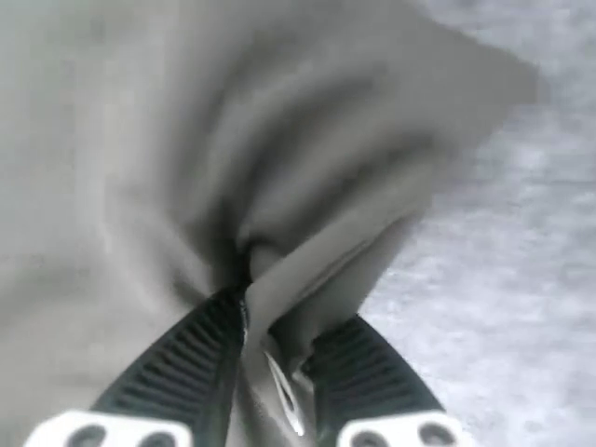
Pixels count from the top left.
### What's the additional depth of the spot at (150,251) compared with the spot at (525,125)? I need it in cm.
2.8 cm

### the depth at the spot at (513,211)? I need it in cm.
10.8 cm

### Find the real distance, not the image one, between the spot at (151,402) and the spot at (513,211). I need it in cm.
9.5 cm

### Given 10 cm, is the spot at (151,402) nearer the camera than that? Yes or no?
Yes

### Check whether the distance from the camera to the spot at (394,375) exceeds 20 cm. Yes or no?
No

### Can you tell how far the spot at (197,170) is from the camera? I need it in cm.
11.7 cm

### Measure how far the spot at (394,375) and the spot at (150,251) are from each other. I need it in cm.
7.9 cm

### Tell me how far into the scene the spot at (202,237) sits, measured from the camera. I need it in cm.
12.5 cm

